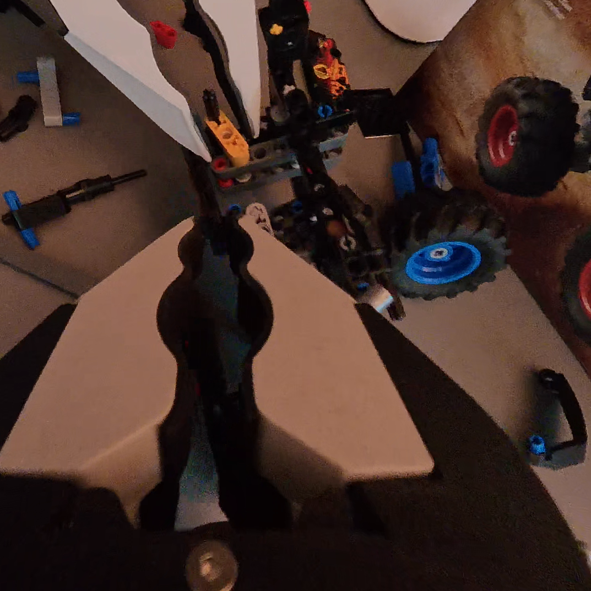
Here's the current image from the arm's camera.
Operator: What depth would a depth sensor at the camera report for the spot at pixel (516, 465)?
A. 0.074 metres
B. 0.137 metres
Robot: A
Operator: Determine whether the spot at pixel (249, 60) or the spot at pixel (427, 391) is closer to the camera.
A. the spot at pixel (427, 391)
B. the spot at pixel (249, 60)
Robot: A
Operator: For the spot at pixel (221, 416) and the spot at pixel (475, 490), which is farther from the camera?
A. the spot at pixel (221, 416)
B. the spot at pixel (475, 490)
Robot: A
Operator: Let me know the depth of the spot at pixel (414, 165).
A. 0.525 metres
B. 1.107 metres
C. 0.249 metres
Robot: C
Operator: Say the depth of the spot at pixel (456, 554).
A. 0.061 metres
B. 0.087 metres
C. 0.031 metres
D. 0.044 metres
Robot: A
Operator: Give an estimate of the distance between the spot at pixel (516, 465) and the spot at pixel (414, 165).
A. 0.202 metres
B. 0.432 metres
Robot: A
